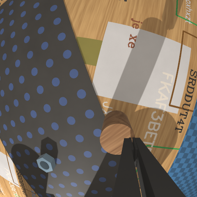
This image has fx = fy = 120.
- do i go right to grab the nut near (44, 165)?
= Nope
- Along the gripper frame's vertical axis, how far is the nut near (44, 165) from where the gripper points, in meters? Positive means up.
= -0.069
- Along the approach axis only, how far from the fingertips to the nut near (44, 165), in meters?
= 0.043
